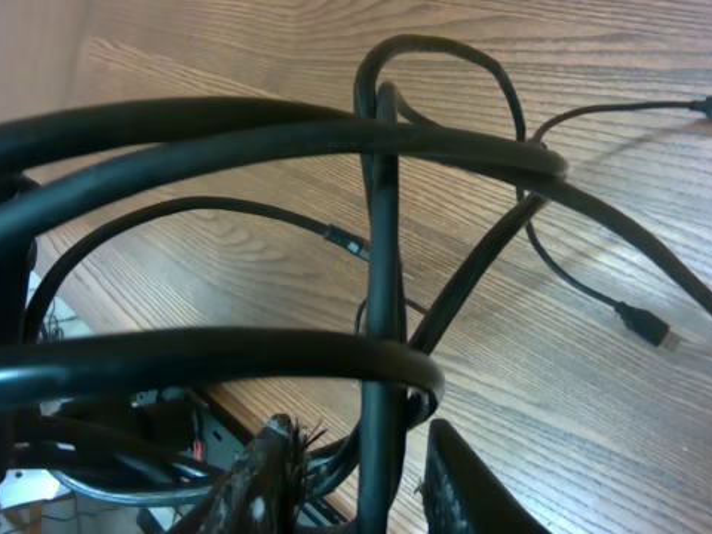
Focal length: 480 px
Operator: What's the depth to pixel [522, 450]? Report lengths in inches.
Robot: 15.0
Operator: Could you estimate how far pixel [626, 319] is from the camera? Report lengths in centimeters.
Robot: 34.2
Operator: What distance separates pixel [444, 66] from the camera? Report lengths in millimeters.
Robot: 434
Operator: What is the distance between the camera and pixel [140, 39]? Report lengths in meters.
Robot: 0.728
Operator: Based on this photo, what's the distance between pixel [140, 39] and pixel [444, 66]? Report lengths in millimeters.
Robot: 525
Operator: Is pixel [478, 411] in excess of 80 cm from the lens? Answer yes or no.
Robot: No
